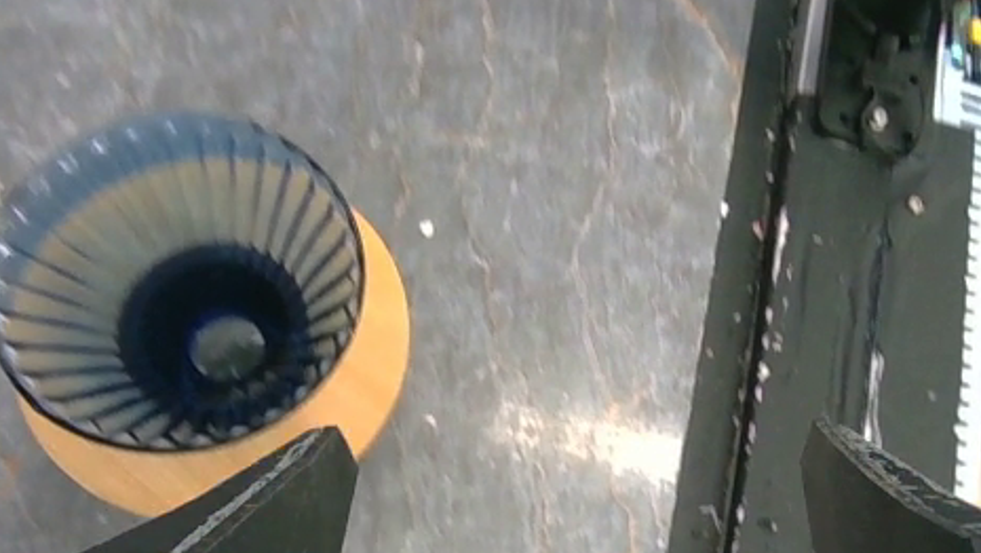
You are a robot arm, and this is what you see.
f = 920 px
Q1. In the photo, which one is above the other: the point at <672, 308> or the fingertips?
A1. the point at <672, 308>

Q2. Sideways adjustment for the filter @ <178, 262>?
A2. left 12.8 cm

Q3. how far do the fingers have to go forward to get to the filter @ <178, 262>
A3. about 12.1 cm

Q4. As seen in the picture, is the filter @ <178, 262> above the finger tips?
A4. yes

